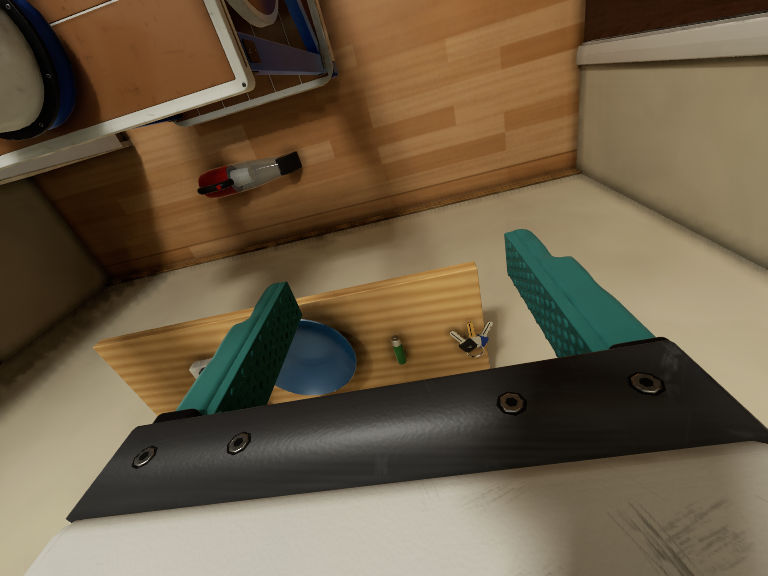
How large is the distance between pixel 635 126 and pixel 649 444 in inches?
45.96

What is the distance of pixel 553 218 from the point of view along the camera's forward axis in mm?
1013

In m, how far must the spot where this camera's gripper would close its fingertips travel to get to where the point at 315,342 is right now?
0.384

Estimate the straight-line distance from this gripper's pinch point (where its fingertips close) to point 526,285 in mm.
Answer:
56

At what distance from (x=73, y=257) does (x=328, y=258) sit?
45.66 inches

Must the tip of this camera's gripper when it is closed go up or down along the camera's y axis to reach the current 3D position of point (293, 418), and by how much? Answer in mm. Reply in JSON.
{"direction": "down", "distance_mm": 31}

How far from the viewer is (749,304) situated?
57.7cm

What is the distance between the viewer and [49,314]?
51.54 inches

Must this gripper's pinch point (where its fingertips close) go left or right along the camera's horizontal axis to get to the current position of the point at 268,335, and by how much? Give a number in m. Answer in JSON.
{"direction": "left", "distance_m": 0.049}

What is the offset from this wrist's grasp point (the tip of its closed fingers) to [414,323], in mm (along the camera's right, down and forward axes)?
(39, 57, 340)

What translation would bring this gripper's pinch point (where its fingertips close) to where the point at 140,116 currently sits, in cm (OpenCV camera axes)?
(-33.8, -23.0, 30.9)

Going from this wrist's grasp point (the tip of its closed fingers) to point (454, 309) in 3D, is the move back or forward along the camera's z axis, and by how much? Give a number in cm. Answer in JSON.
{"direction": "forward", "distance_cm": 32.5}

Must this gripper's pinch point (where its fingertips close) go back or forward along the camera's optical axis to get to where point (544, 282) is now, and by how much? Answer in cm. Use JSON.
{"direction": "back", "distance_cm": 4.8}

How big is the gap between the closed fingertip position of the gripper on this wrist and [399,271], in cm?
83.0

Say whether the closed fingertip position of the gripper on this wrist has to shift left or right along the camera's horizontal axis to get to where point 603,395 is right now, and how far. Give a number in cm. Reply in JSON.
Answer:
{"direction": "right", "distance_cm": 3.0}

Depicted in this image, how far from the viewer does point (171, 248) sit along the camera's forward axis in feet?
4.904

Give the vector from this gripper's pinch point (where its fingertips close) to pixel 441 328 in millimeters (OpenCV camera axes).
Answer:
(79, 65, 344)

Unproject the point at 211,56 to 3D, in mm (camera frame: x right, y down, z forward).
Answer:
(-216, -290, 422)

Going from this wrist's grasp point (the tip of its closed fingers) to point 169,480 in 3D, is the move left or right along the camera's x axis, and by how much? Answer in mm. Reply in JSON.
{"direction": "left", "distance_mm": 44}

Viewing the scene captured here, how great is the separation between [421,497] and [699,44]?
100.1 cm
